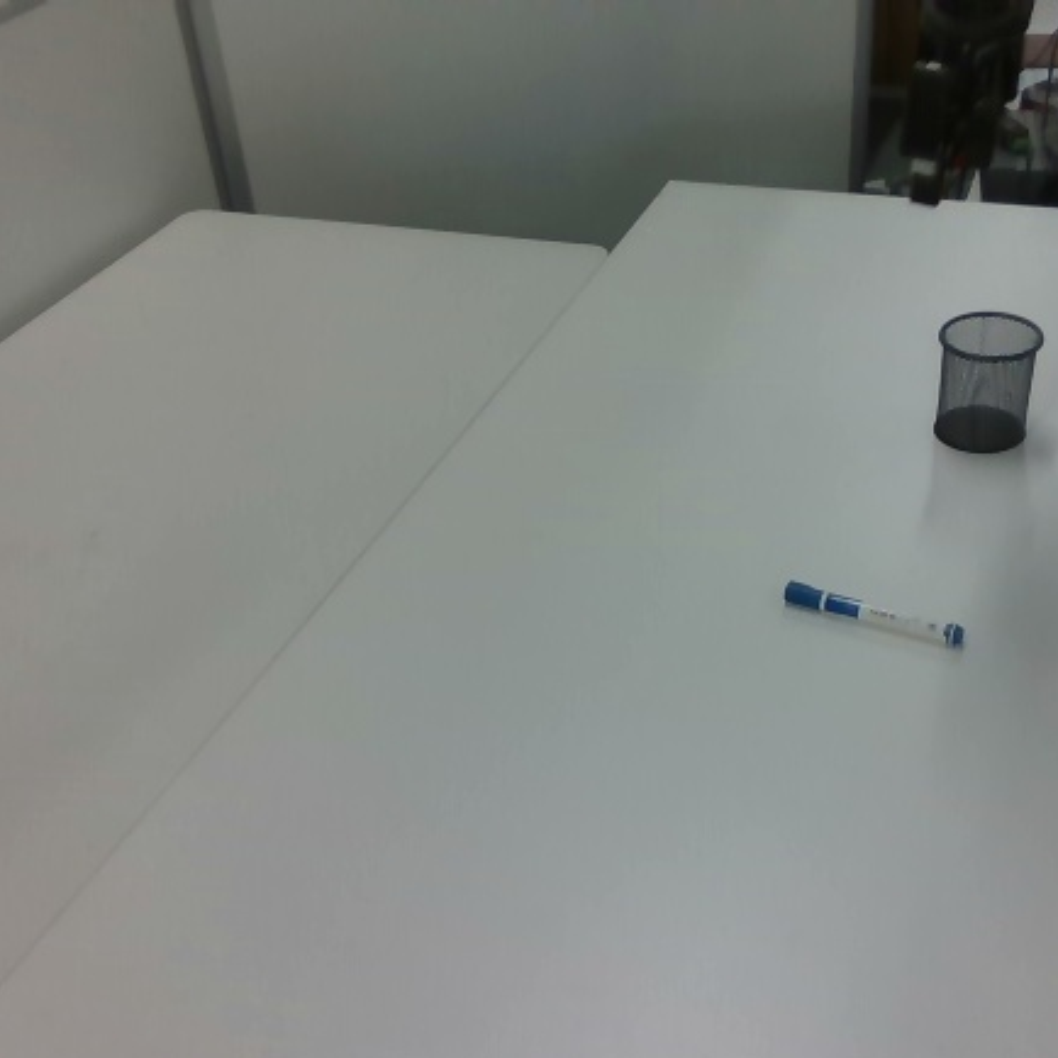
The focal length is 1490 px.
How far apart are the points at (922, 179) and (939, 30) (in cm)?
10.0
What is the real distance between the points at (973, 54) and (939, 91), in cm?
5.1
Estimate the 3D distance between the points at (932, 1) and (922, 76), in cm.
5.5
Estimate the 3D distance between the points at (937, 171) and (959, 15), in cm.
10.5
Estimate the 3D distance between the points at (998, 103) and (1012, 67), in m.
0.032
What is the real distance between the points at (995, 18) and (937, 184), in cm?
11.6
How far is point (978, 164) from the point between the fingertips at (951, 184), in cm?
4.3
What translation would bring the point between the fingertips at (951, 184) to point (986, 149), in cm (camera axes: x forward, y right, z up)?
1.7, 3.0, 3.0
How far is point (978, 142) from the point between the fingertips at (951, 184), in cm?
4.7
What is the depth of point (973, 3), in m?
0.998
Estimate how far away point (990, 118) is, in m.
1.113
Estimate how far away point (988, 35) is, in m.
1.009
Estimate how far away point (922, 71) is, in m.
1.010
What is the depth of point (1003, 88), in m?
1.083
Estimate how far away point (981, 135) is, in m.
1.123
